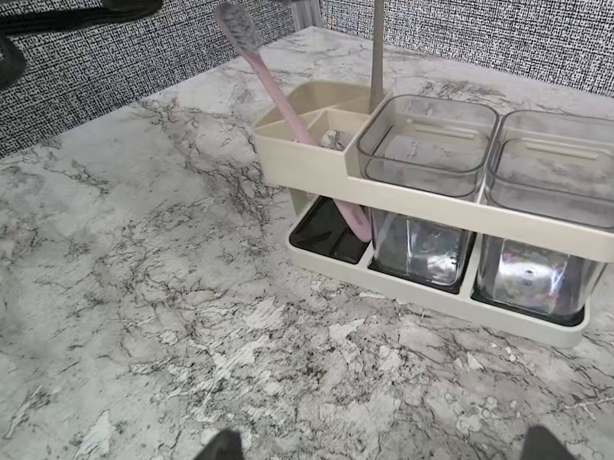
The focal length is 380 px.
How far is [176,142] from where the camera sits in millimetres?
522

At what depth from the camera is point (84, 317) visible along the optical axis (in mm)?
331

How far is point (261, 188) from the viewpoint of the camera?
0.417 metres

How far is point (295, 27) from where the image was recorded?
759mm

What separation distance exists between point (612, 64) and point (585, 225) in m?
0.394

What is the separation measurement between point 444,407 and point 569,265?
4.24 inches

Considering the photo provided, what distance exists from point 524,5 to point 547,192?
0.439 metres

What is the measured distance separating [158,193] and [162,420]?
24.7 centimetres

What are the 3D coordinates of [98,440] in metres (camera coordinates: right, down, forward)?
(-0.121, 0.118, 0.255)

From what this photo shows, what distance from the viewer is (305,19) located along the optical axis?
2.510 feet

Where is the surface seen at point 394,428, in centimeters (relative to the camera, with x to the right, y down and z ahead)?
(5.2, 10.9, 21.4)

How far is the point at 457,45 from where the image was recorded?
578mm

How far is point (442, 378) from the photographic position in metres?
0.227

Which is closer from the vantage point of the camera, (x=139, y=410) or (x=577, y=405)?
(x=577, y=405)

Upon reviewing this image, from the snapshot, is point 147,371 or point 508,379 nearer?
point 508,379

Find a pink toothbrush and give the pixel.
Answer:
[265, 79]

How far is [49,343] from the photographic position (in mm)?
319

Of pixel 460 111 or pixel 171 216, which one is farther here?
pixel 171 216
